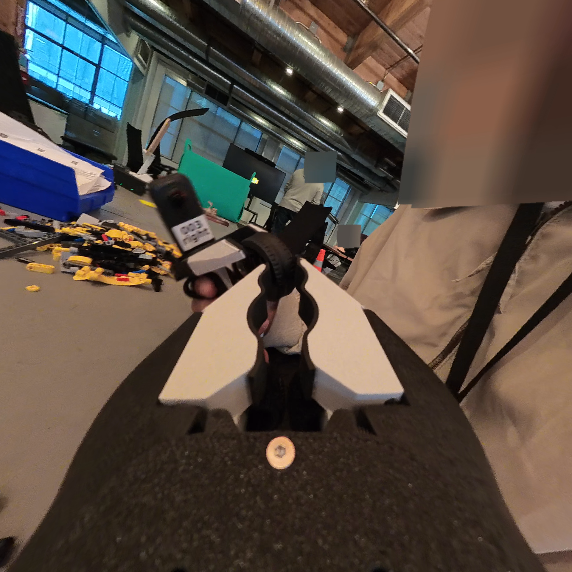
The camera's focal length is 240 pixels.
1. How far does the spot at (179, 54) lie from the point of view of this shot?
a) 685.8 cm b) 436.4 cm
b
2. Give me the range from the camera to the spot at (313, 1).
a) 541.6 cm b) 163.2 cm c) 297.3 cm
c
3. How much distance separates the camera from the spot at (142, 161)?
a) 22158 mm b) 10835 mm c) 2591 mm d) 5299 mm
c
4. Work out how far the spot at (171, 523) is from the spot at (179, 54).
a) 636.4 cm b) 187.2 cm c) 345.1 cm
a
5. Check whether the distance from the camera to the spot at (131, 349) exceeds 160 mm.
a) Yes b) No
a
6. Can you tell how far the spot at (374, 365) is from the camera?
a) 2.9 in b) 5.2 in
a
